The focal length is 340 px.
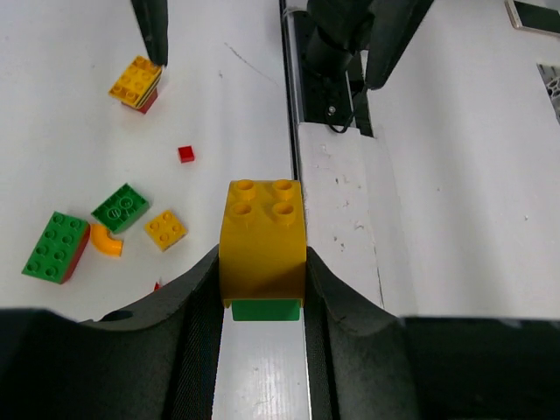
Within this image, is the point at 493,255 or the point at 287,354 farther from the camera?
the point at 493,255

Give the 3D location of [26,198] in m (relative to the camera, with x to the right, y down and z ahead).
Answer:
(-0.262, -0.015, 0.351)

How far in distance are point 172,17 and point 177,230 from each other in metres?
0.315

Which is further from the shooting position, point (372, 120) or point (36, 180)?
point (372, 120)

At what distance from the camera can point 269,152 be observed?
1.453ft

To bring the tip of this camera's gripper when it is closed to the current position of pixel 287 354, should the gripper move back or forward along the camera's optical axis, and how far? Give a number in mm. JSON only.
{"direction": "forward", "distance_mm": 217}

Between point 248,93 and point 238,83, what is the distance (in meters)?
0.019

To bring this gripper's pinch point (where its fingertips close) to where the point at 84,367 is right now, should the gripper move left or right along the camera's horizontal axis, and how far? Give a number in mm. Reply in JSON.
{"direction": "left", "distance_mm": 20}

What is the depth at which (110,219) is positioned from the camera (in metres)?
0.345

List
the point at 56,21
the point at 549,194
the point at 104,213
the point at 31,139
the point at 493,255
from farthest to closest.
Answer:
the point at 549,194, the point at 493,255, the point at 56,21, the point at 31,139, the point at 104,213

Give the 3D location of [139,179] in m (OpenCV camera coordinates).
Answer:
(-0.158, -0.037, 0.388)

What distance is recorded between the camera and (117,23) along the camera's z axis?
449mm

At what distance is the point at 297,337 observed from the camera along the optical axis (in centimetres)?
37.6

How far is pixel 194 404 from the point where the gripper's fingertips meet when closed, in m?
0.071

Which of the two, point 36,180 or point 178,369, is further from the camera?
point 36,180

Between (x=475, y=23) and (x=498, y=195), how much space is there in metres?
0.365

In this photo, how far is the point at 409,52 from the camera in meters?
0.582

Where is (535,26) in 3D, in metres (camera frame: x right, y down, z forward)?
(0.519, -0.376, 0.688)

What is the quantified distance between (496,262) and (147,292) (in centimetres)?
46.8

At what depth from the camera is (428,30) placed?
0.613 m

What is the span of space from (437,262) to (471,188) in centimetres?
14.0

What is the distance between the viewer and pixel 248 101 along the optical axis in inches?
18.16

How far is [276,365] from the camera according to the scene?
0.361 m

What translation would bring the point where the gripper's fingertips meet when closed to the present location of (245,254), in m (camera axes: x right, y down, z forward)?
(-0.006, -0.003, -0.027)

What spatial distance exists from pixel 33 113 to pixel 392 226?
0.456 meters

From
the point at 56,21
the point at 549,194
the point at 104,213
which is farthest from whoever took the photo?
the point at 549,194

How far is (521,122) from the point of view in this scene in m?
0.593
